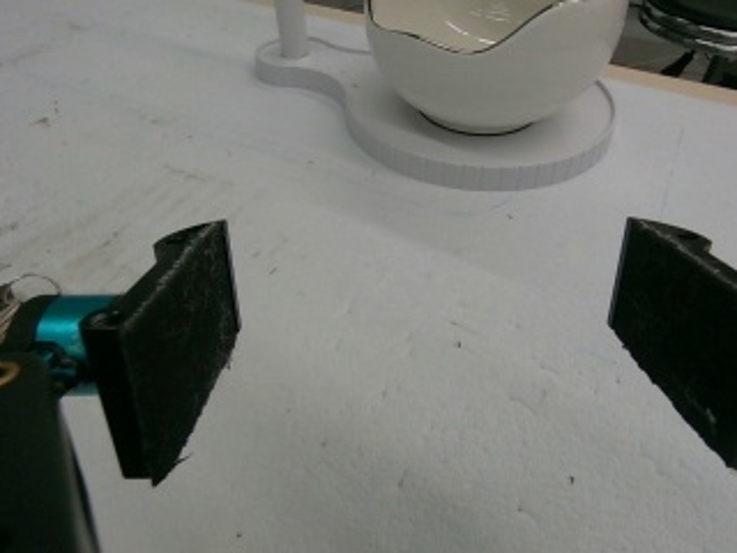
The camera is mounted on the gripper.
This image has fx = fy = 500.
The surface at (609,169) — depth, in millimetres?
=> 280 millimetres
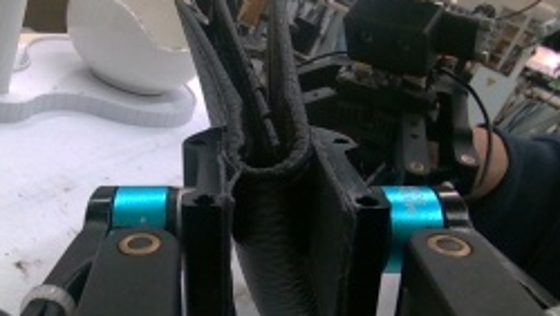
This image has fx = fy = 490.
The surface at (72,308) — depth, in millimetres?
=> 67 millimetres
